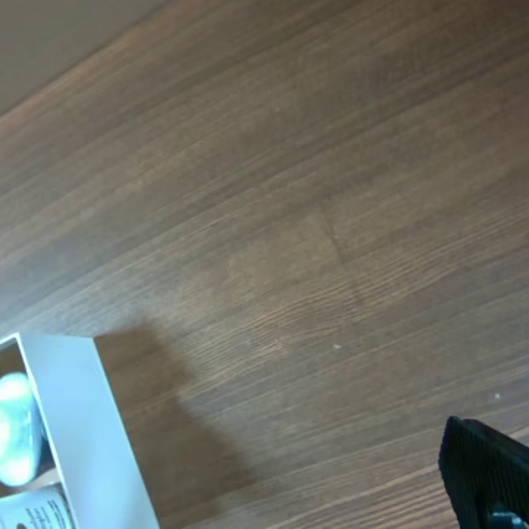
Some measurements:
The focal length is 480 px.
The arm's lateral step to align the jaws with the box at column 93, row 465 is 10.2 centimeters to the left.
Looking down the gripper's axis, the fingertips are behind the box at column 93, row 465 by 19.4 centimeters.
